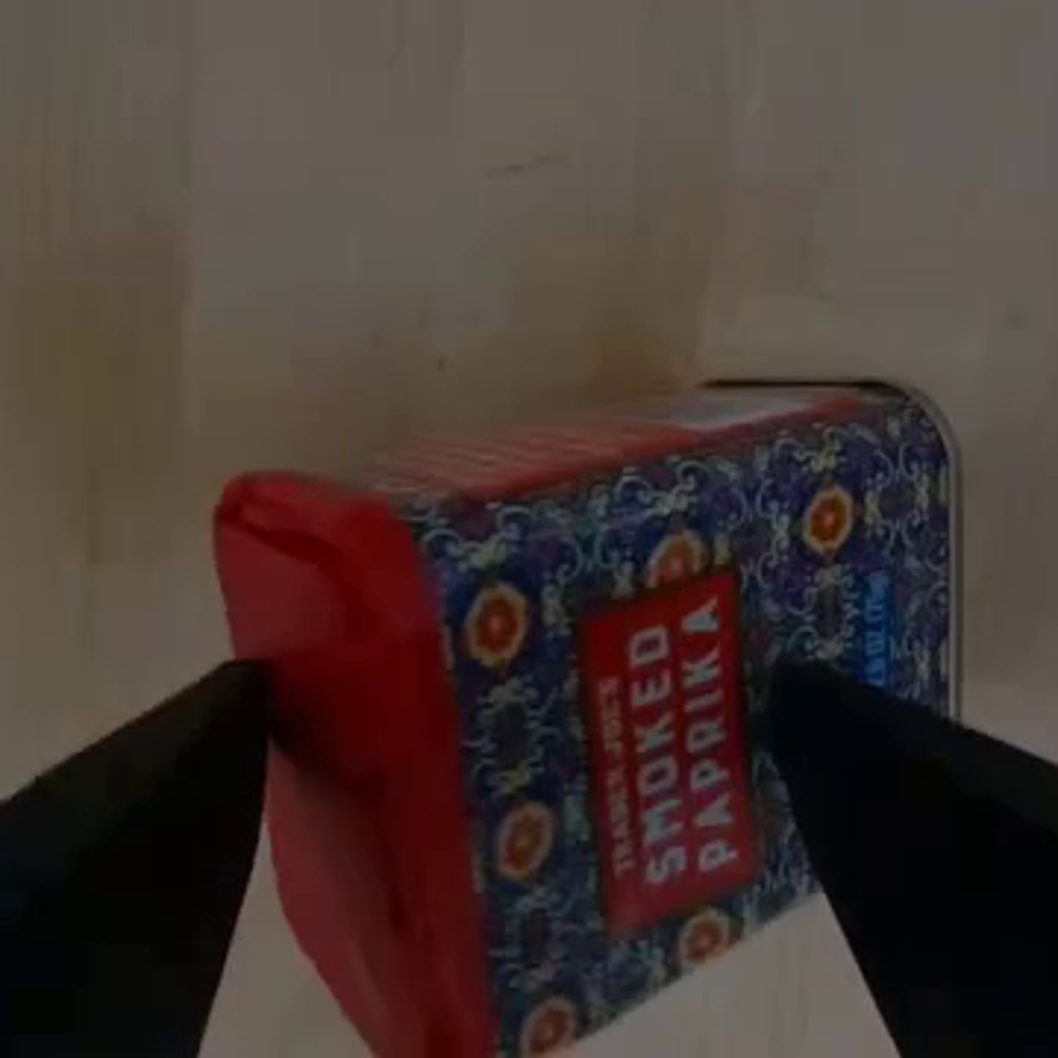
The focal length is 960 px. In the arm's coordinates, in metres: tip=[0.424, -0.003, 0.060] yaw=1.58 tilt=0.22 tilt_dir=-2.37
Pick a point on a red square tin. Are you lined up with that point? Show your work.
Red square tin: pixel (642, 739)
Spot straight below the gripper: (529, 703)
Error right in the image ~ 0.012 m
Error up in the image ~ -0.001 m
Image right, in the arm's axes = (cos(yaw), sin(yaw)) = (cos(1.58), sin(1.58)) = (-0.009, 1.000)
Image up, in the arm's axes = (-sin(yaw), cos(yaw)) = (-1.000, -0.009)
Move = error right * image right + error up * image up = 0.012 * (-0.009, 1.000) + (-0.001) * (-1.000, -0.009) = (0.001, 0.012) m
New position = tip + move = (0.424, -0.003) + (0.001, 0.012) = (0.425, 0.009) m
Length of the move = sqrt(0.001**2 + 0.012**2) = 0.012 m
Lined up (within 0.02 m)? 0.012 < 0.02, so yes
